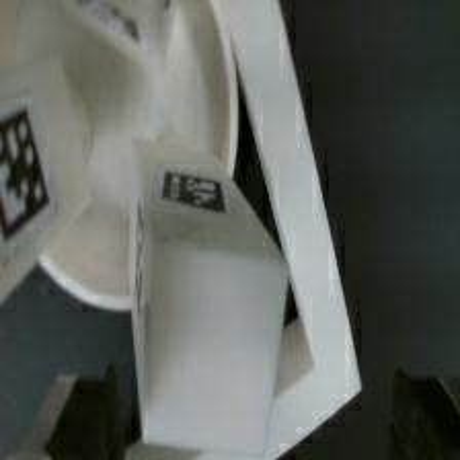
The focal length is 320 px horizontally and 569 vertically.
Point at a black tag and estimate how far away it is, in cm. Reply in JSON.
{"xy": [198, 192], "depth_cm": 11.1}
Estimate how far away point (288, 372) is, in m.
0.17
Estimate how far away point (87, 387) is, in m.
0.07
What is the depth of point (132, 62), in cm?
15.1
